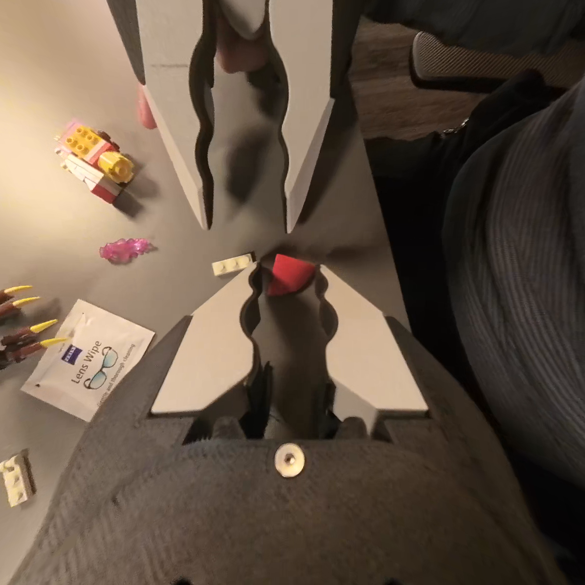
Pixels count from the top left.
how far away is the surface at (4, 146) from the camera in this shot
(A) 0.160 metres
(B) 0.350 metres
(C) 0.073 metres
(A)
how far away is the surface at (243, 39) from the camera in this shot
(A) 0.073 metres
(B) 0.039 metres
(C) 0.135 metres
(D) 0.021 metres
(C)
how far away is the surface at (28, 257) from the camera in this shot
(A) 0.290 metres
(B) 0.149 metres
(B)
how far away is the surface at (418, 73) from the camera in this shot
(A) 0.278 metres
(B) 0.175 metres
(A)
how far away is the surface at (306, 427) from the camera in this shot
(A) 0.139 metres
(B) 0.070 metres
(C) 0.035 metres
(A)
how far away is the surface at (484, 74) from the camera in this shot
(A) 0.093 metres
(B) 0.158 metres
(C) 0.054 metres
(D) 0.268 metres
(D)
